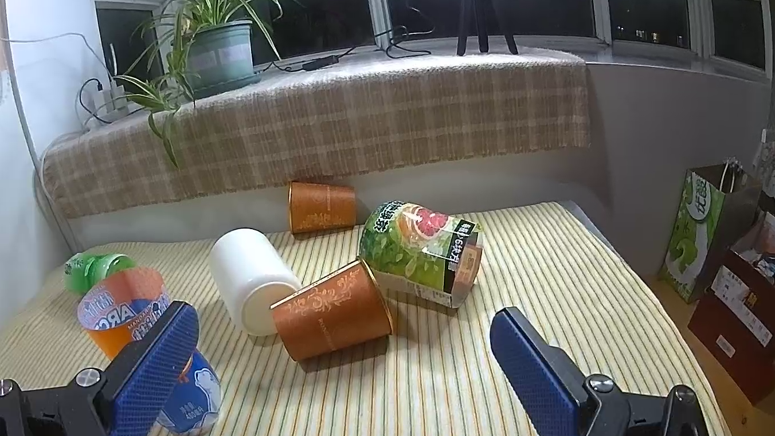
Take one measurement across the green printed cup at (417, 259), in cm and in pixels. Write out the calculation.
Actual size ≈ 7.5 cm
Endpoints: (407, 292), (433, 211)
Apparent size = sqrt((433 - 407)^2 + (292 - 211)^2) = 85 px
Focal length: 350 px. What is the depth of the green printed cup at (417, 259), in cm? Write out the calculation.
Depth = focal length * actual size / apparent size = 350 * 7.5 / 85 = 30.9 cm
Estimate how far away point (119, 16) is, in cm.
79.3
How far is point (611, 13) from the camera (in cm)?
92.4
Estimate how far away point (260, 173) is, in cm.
47.8
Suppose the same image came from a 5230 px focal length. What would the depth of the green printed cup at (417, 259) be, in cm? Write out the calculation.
Depth = focal length * actual size / apparent size = 5230 * 7.5 / 85 = 461.5 cm
